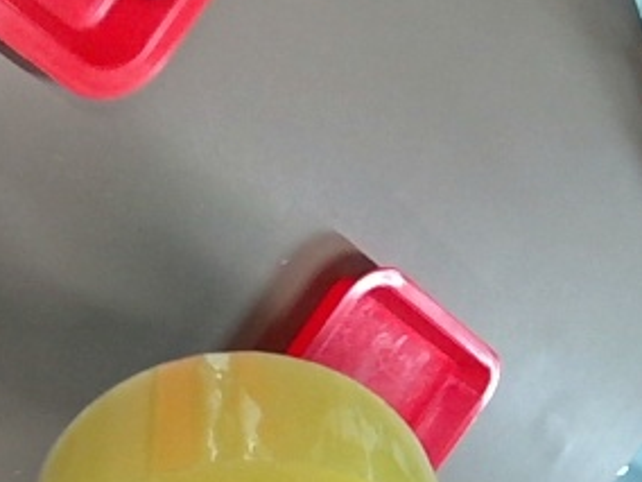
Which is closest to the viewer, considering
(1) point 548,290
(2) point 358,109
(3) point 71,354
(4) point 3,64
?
(4) point 3,64

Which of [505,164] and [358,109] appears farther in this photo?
[505,164]

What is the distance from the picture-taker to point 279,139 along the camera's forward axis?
1.709ft

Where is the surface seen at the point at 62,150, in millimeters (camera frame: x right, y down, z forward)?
(-127, -45, 420)

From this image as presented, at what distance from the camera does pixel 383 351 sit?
690 mm

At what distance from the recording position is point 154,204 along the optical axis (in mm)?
476

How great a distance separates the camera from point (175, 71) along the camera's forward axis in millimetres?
448

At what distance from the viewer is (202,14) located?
444mm

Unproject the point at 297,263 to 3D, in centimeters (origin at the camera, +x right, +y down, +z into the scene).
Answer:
(-1.7, 1.5, 58.4)

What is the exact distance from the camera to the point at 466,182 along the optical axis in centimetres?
67.9

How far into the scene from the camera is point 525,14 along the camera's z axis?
2.095 ft

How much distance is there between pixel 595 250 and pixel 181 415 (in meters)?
0.721

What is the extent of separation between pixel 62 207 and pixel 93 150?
3.3 cm

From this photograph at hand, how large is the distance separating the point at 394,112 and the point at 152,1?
221 millimetres

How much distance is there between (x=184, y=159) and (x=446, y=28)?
0.208 m

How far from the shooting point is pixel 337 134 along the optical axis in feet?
1.826

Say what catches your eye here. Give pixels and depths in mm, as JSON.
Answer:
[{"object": "tray", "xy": [410, 356], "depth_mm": 719}]

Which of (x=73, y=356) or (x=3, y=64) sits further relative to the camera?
(x=73, y=356)
